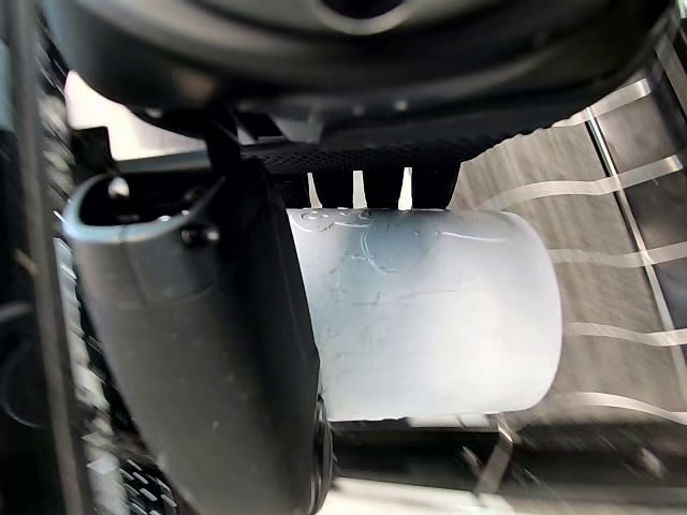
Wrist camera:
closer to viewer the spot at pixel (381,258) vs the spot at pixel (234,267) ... the spot at pixel (234,267)
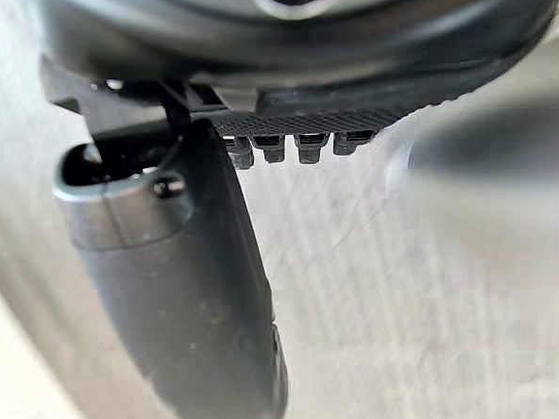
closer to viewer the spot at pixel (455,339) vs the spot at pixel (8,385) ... the spot at pixel (455,339)
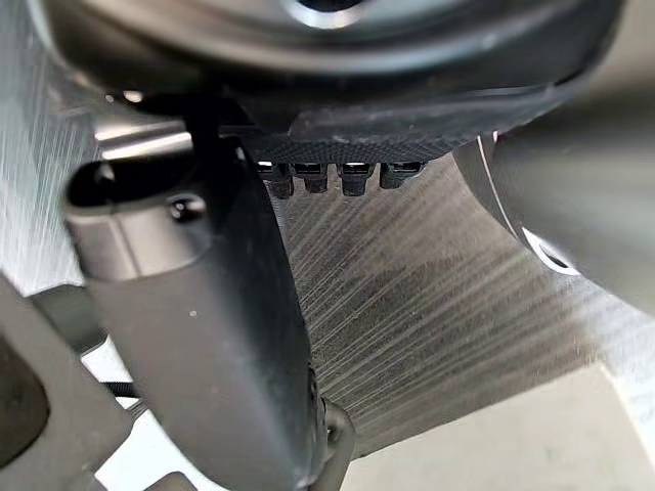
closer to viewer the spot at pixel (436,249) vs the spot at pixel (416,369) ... the spot at pixel (436,249)
